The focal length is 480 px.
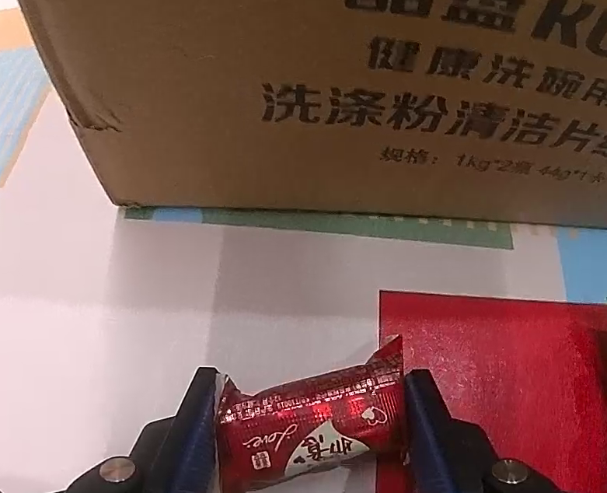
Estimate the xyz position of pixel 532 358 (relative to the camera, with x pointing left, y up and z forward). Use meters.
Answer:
(-0.073, -0.035, 0.137)

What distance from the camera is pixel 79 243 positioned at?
14.8 cm

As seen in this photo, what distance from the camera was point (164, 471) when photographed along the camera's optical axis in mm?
77

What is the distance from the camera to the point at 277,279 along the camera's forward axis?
5.74 inches

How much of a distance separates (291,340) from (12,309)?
0.09 meters

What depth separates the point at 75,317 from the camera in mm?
137

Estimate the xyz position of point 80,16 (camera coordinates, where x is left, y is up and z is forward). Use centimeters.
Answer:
(4.4, 4.5, 7.9)

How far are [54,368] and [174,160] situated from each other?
73 millimetres

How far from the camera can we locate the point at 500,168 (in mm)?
125

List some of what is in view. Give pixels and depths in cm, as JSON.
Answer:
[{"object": "red-wrapped snack", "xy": [311, 431], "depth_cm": 10.3}, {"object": "tall cardboard box", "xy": [396, 4], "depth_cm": 7.8}]

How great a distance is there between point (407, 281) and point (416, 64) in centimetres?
7.4

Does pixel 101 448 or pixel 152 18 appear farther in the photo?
pixel 101 448

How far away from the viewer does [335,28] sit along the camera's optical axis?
85mm

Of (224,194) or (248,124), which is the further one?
(224,194)

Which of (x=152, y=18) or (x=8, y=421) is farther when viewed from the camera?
(x=8, y=421)

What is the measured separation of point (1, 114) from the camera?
0.17 meters

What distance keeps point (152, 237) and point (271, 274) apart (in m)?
0.04

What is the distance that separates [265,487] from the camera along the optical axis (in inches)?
4.62
